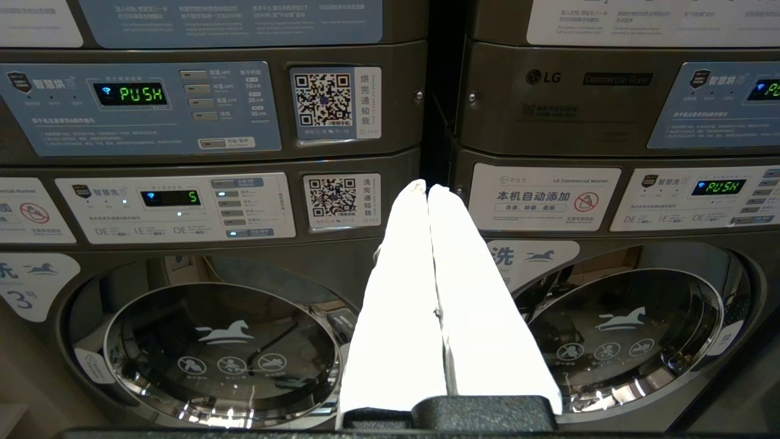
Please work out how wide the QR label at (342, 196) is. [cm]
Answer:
10.0
